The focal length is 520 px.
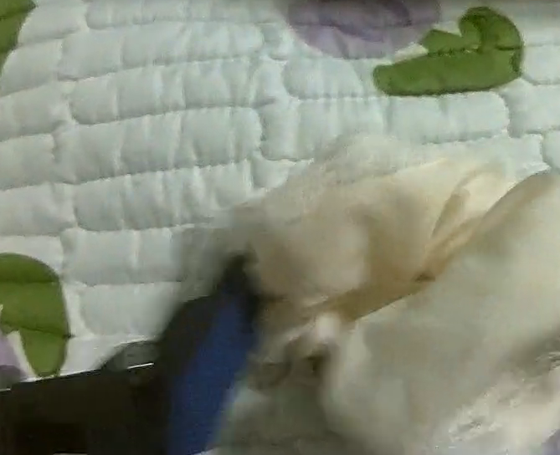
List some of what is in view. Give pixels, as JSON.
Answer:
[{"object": "cream cloth", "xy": [439, 279]}]

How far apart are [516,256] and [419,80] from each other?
2.86 inches

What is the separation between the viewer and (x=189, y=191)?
12.8 centimetres

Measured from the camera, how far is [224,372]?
93mm

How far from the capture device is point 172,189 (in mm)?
129

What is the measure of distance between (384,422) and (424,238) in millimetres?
32

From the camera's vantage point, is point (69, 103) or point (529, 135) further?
point (69, 103)

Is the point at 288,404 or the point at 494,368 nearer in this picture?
the point at 494,368

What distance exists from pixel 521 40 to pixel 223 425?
13.1 cm

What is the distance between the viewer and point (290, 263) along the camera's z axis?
3.69 inches

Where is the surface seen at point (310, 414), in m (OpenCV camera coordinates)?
(0.005, 0.041, 0.109)

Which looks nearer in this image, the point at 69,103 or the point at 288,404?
the point at 288,404

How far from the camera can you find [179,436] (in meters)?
0.08

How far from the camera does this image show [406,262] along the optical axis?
85 millimetres

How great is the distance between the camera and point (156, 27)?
5.55 inches

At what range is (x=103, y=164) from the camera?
134 mm

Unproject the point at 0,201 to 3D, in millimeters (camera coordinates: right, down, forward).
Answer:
(-87, -3, 142)

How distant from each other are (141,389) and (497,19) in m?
0.14
